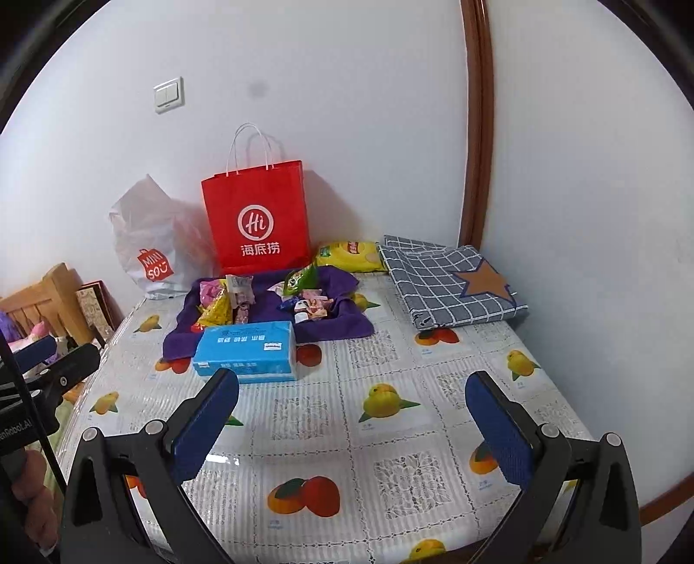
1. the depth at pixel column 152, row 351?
41.9 cm
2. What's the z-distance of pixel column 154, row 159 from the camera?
49.5 cm
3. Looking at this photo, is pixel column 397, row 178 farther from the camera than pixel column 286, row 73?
Yes
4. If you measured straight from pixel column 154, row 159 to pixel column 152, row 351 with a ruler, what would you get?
50.1 cm
